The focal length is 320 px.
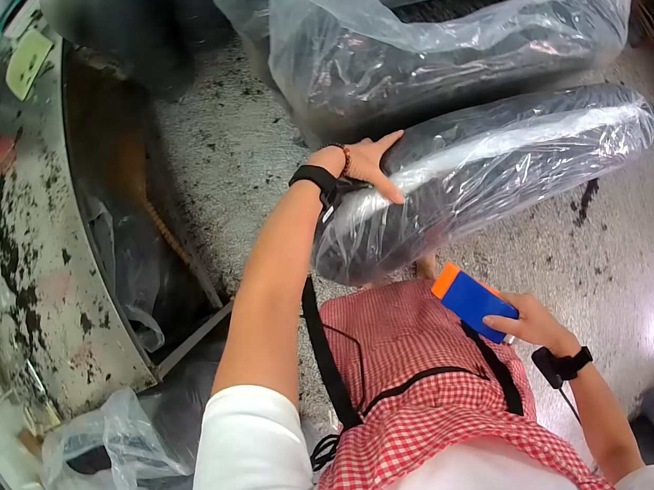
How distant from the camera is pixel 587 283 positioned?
1.246m

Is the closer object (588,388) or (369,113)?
(588,388)

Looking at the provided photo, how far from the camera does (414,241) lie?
0.491m

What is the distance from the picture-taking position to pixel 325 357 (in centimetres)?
53.8

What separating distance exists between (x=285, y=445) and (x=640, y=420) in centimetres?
285.4

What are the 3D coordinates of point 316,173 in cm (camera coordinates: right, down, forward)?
(-1.5, -8.4, 37.8)

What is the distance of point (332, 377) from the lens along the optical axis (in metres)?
0.501

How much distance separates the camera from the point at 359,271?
0.496m

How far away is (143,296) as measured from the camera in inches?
35.80

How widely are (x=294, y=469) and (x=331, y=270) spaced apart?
1.073 feet

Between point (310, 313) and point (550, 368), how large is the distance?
0.441 meters

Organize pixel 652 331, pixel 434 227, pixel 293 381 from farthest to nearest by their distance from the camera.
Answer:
pixel 652 331
pixel 434 227
pixel 293 381

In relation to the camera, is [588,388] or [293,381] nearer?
[293,381]

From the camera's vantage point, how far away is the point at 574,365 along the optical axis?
313 mm

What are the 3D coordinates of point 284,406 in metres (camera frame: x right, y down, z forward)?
(-0.034, 0.109, 0.200)

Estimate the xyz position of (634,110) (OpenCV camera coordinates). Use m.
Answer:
(0.567, -0.288, 0.364)

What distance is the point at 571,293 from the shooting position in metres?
1.266

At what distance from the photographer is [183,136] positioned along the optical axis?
1327 mm

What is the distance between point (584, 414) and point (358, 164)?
471 millimetres

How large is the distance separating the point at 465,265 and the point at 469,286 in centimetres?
93.6

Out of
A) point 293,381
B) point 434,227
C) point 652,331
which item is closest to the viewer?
point 293,381

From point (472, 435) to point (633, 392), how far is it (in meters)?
2.573

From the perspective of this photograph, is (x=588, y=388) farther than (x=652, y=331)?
No
